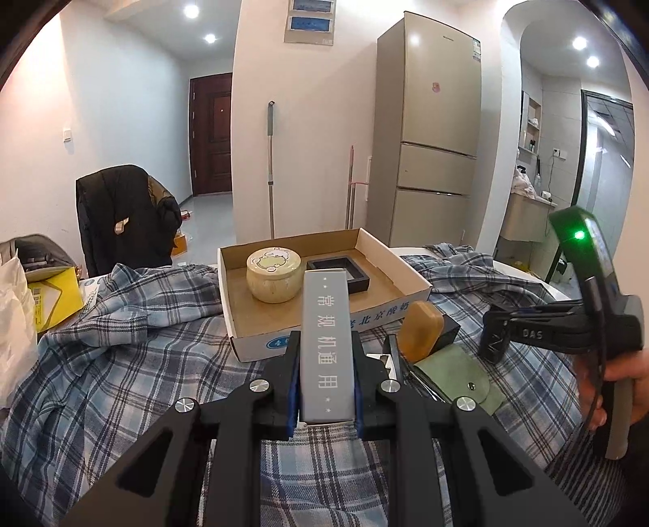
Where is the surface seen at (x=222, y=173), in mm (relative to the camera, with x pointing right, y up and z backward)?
(-1714, 1703, -3739)

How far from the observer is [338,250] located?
1.404 ft

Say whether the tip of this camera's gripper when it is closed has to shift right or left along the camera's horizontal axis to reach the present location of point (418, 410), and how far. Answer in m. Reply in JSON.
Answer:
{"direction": "right", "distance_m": 0.028}

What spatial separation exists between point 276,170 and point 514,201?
177.9 cm

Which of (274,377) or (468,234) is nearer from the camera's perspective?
(274,377)

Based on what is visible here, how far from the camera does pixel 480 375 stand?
0.688 ft

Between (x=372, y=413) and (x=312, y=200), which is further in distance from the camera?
(x=312, y=200)

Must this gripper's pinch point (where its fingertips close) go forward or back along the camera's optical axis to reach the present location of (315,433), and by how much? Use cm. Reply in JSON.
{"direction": "forward", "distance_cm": 4.0}

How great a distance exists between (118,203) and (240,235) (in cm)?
90.8

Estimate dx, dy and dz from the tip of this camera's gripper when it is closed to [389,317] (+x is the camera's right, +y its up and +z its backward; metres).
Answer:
(0.077, -0.017, -0.151)

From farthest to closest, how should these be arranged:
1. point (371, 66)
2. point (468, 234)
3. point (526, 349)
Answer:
point (468, 234) → point (371, 66) → point (526, 349)

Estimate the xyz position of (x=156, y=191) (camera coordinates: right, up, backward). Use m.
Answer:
(-0.923, 0.454, -1.096)

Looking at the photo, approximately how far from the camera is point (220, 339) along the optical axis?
10.11 inches

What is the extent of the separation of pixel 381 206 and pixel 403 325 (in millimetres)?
1351

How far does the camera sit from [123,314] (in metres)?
0.210

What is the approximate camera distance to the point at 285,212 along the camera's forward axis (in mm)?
1673

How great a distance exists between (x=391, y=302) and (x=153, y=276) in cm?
31.0

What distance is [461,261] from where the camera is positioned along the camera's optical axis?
41.0 centimetres

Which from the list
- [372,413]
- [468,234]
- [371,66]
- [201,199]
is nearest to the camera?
[372,413]

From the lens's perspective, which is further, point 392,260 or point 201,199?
point 201,199

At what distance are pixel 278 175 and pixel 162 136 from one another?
2320 mm

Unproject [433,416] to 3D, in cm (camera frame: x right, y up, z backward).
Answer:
(3.3, -4.3, -6.2)

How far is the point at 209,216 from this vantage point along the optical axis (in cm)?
290.5

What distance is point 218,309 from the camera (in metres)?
0.293

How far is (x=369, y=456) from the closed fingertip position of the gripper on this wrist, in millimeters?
116

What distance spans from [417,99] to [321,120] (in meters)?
0.659

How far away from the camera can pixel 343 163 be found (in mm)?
1565
